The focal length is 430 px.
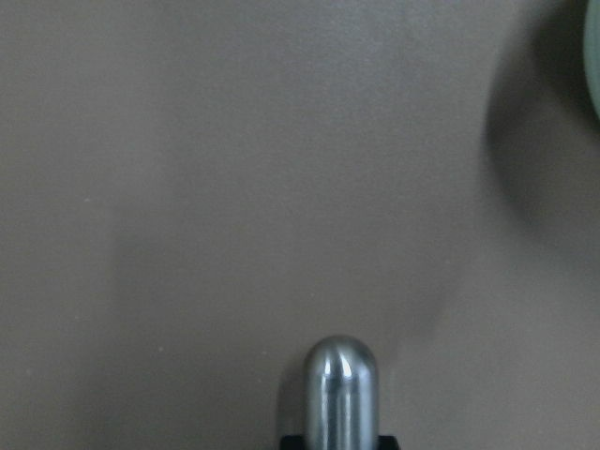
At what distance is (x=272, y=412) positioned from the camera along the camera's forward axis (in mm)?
170

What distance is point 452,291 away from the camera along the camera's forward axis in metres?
0.168

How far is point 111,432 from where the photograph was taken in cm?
16.9

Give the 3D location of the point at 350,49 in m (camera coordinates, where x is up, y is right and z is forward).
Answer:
(0.065, 0.018, 0.162)

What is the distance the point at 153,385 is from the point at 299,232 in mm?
82

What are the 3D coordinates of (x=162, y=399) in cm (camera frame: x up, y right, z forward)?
(-6.9, -5.4, 16.9)

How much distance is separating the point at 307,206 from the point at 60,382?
0.117 m

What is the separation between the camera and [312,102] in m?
0.163

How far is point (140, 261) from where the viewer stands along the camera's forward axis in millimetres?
165

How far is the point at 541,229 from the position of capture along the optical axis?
0.169m

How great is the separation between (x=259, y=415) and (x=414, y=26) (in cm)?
16.0

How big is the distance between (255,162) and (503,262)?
0.340 ft

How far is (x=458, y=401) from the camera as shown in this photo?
0.559ft

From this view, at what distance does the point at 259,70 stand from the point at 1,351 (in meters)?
0.146

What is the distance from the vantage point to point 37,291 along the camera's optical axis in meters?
0.165

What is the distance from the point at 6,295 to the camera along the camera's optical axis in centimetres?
16.5

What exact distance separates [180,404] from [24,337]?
65mm

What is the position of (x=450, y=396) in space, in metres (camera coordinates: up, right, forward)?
(-0.068, 0.059, 0.170)
